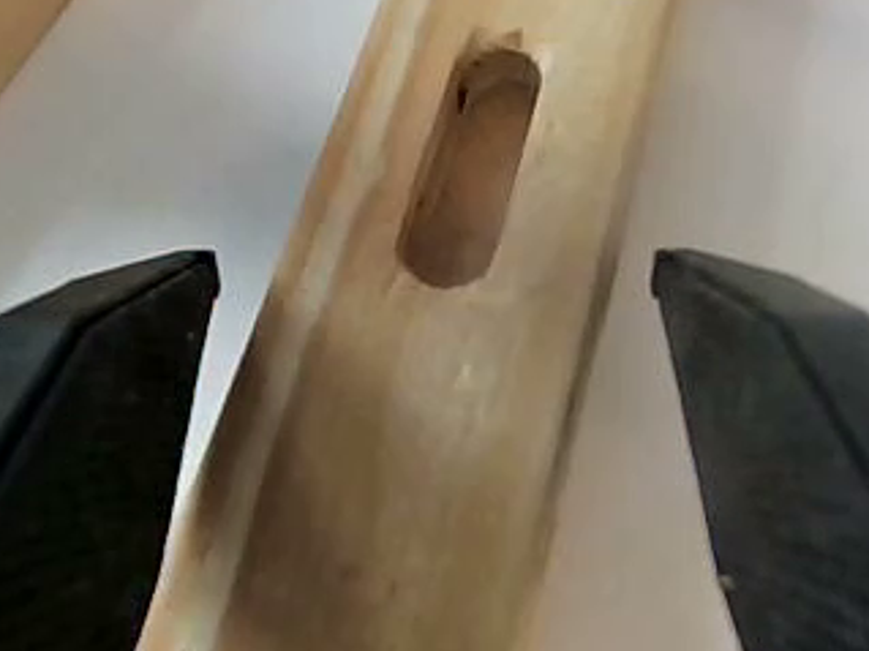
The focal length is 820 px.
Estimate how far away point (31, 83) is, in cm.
14.1
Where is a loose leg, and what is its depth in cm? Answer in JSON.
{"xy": [472, 167], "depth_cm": 11.1}
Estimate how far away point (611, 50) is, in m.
0.110
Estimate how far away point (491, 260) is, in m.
0.104
